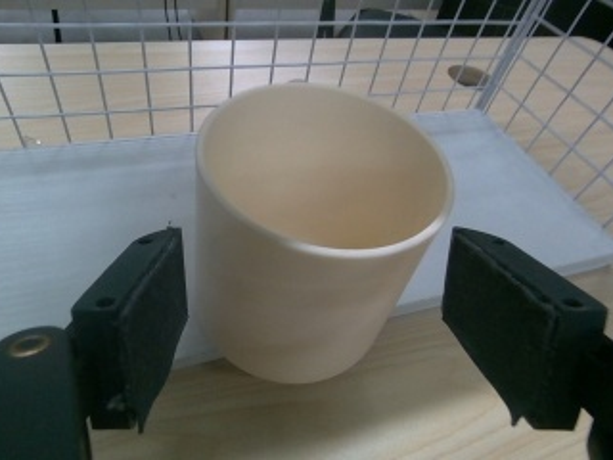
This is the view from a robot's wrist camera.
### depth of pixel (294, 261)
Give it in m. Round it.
0.11 m

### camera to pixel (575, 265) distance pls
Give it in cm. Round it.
26 cm

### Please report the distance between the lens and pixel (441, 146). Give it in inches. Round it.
12 in

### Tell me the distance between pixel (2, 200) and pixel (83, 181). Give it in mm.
41 mm

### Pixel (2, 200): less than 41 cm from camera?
yes

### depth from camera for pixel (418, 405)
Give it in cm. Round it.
20 cm

